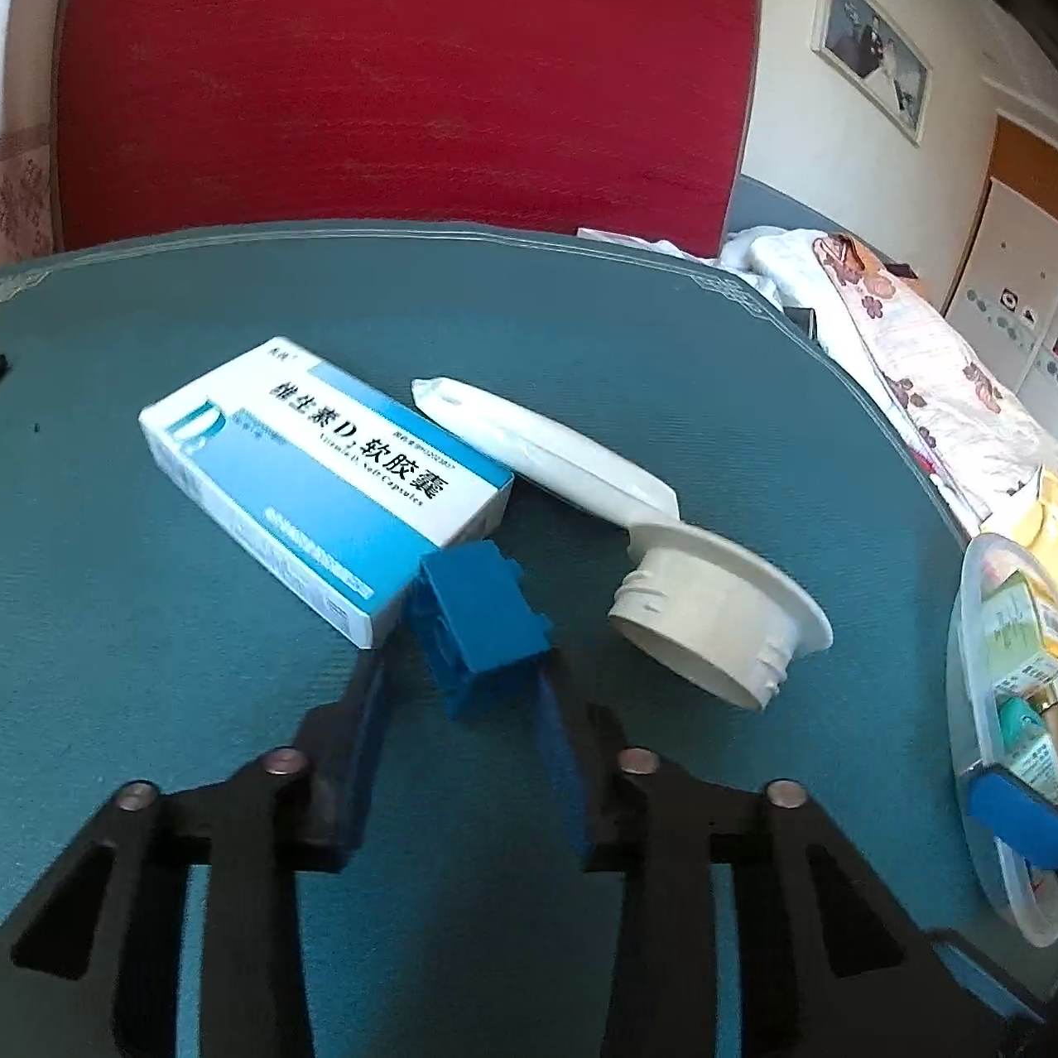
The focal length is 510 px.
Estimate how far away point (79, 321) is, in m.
0.230
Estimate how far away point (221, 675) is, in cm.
12.0
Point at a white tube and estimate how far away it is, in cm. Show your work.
Position in the image: (576, 469)
Endpoints: (529, 479), (560, 424)
Span in pixels = √((560 - 529)² + (479 - 424)²) = 63 px
Physical span ≈ 1.7 cm
Distance from the camera = focal length × physical span / span in pixels = 510 × 1.7 / 63 = 13.8 cm
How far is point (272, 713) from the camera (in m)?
0.116
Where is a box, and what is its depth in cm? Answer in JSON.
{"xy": [323, 477], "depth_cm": 13.8}
